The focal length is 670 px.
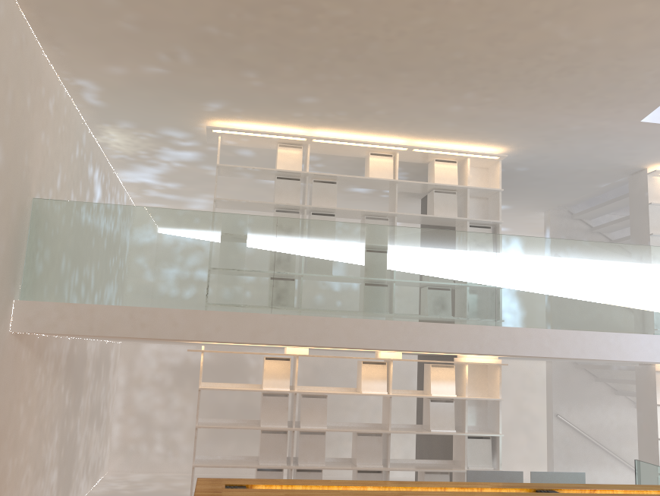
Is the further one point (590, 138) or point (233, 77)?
point (590, 138)

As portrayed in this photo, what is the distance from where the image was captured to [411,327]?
5219mm

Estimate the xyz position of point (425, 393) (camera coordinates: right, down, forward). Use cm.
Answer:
(94, 142, 660)

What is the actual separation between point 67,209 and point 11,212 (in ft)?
1.68

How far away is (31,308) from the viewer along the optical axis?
15.8 ft

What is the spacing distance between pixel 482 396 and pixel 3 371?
172 inches

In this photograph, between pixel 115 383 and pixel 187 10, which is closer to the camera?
pixel 187 10

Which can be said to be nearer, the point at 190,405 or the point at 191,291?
the point at 191,291

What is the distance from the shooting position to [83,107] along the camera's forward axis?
6149mm

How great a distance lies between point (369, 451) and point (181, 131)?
3579 mm

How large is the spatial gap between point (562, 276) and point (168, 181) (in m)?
5.21

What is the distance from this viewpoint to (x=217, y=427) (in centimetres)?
599

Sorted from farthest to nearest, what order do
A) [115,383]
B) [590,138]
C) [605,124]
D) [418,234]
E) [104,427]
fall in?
[115,383] > [104,427] > [590,138] > [605,124] > [418,234]

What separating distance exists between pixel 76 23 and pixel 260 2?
1.34 m

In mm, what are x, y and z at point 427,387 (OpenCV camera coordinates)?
(949, 1357, 6568)

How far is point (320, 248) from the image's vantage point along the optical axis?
5.31 m

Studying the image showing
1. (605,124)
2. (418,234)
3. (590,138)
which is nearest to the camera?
(418,234)

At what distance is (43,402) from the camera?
5.85 m

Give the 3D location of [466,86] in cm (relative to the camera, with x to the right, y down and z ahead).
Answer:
(109, -128, 531)

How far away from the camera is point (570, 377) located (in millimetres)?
8954

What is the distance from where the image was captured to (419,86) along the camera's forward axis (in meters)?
5.34

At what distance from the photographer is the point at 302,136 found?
6.41 m

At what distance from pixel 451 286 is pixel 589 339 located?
1.20 meters
